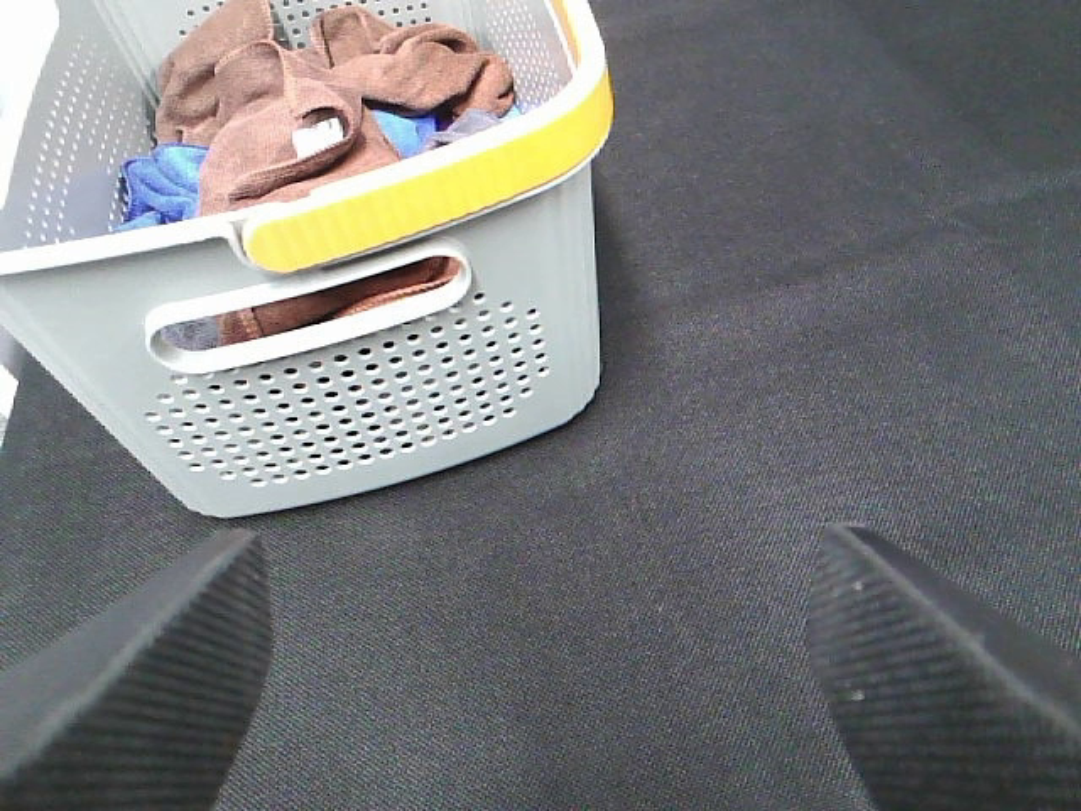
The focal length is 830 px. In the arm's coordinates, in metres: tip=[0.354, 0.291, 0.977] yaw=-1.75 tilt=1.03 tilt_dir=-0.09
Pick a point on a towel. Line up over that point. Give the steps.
Towel: at (271, 142)
Spot straight below the gripper: below the image
Gap right in the image ≈ -0.169 m
Gap up in the image ≈ 0.338 m
Image right, in the arm's axes = (cos(yaw), sin(yaw)) = (cos(-1.75), sin(-1.75)) = (-0.178, -0.984)
Image up, in the arm's axes = (-sin(yaw), cos(yaw)) = (0.984, -0.178)
Move = gap right × image right + gap up × image up = -0.169 × (-0.178, -0.984) + 0.338 × (0.984, -0.178) = (0.363, 0.106) m
Goal = tip + move = (0.354, 0.291) + (0.363, 0.106) = (0.717, 0.397) m
Distance to move = √(0.363² + 0.106²) = 0.378 m
Lined up to begin with (within 0.02 m)? 0.378 ≥ 0.02, so no
